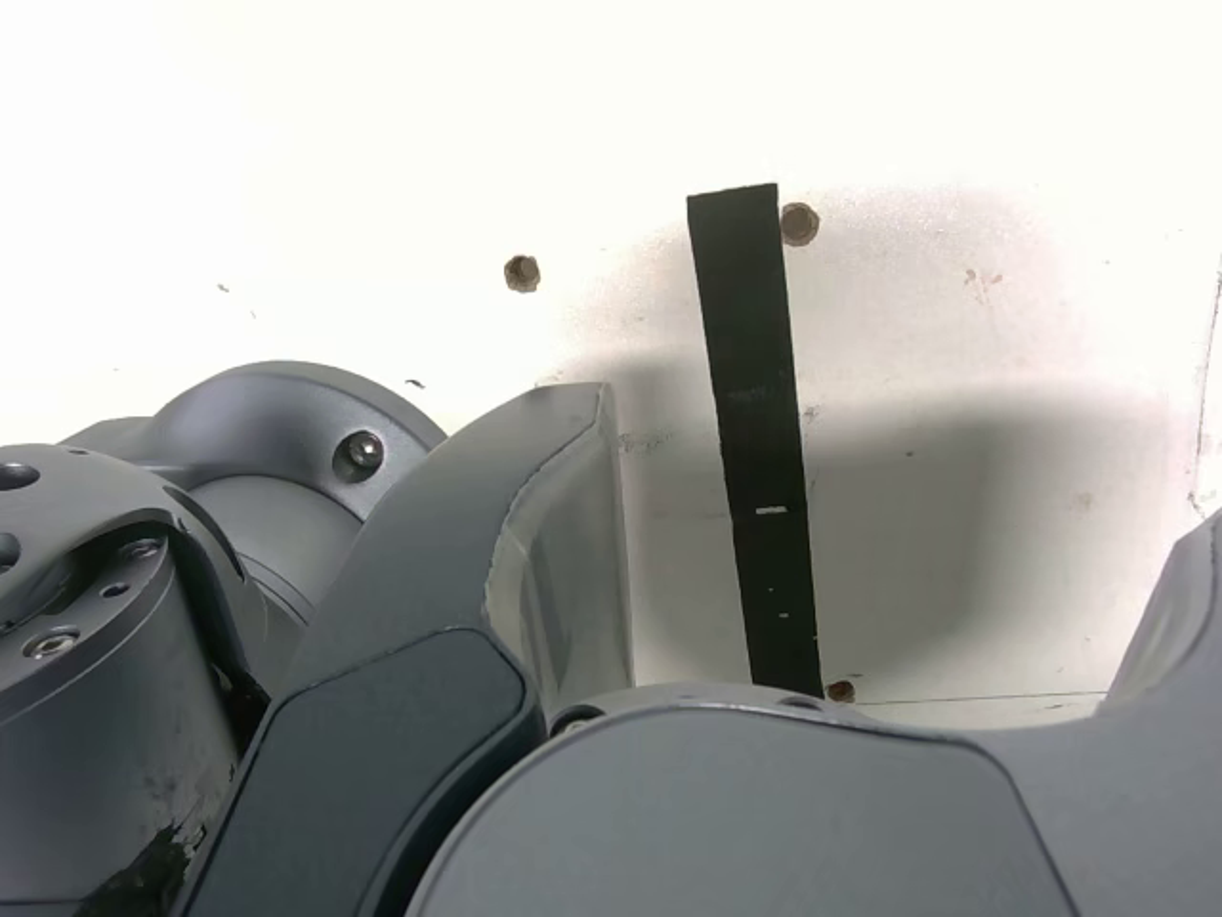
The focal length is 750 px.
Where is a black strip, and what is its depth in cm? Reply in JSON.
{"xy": [732, 224], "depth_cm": 16.7}
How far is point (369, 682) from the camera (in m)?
0.070
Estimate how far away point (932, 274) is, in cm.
16.6
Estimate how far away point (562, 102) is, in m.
0.160
